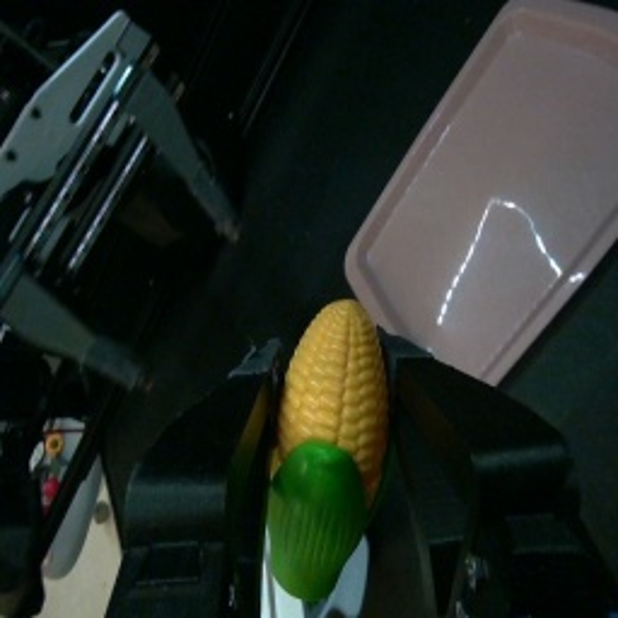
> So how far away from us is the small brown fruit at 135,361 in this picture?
This image doesn't seem to have a small brown fruit in it.
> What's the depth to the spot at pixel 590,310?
approx. 0.218 meters
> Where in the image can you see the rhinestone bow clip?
There isn't a rhinestone bow clip in this view.
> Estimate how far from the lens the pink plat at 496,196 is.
approx. 0.265 meters
